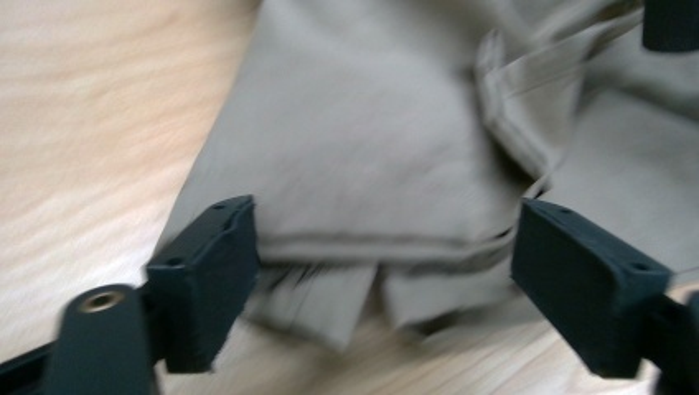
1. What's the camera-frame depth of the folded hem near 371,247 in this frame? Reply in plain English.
The folded hem near 371,247 sits 9.6 centimetres from the camera.
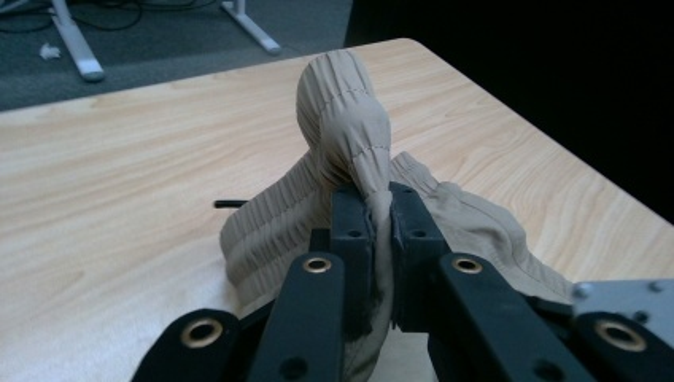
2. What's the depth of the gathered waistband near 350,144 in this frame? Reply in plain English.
The gathered waistband near 350,144 sits 11.4 centimetres from the camera.
